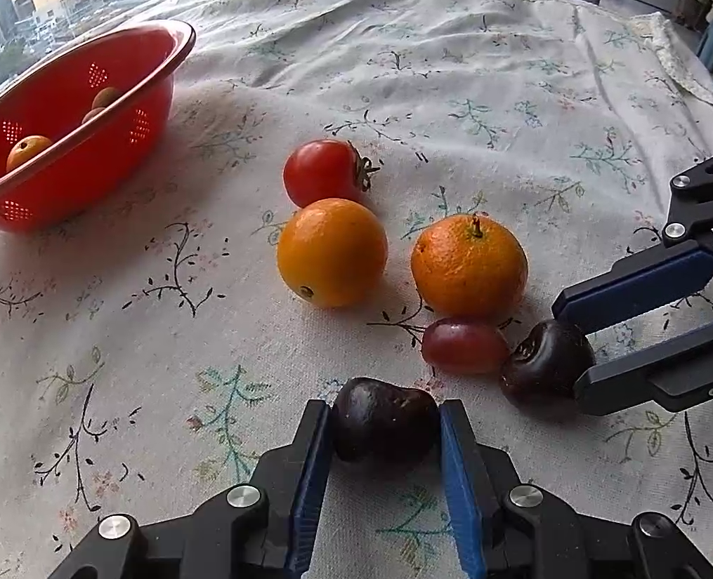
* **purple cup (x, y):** not in view
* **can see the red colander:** yes
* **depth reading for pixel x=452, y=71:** 29.1cm
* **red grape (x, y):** x=463, y=344
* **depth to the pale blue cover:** not in frame
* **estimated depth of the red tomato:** 19.1cm
